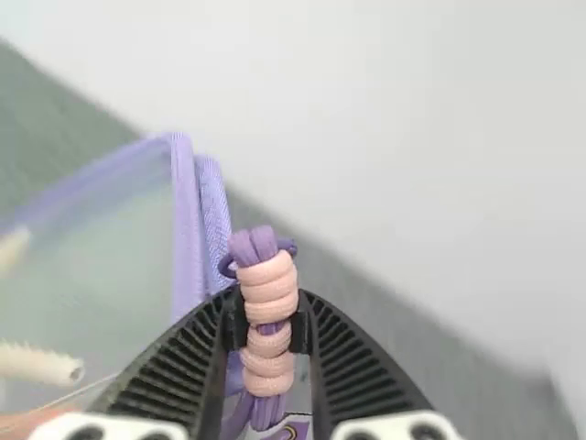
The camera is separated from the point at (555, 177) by 0.450 metres.
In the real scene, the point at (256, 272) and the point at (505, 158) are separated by 0.417 metres, point to point.
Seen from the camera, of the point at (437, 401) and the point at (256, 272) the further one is the point at (437, 401).
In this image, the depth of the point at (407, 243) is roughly 0.519 metres.
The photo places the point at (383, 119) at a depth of 0.446 metres.
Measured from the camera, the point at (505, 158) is 0.448 metres away.
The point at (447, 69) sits 0.411 metres from the camera.
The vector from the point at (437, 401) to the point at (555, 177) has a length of 0.275 metres.
